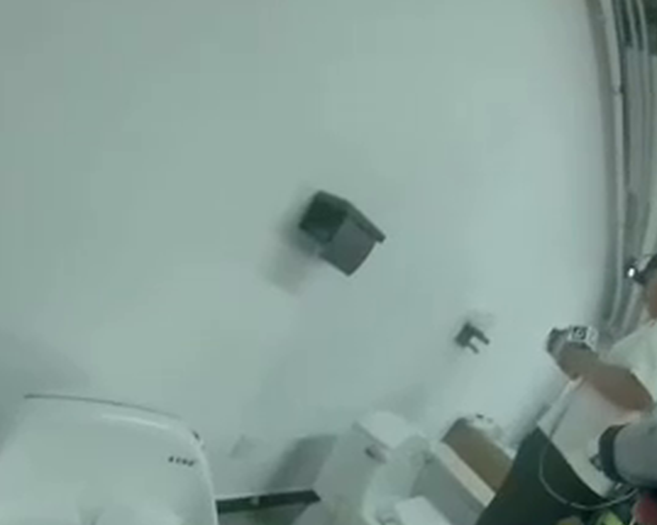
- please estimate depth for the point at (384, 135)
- about 38.6 inches
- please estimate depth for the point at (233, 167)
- about 29.7 inches
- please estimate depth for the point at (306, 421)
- about 48.1 inches
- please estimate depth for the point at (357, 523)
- about 38.0 inches
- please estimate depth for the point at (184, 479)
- about 20.2 inches
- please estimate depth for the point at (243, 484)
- about 44.5 inches
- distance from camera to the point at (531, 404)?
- about 138.7 inches
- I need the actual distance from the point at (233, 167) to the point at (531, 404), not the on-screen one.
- about 154.9 inches
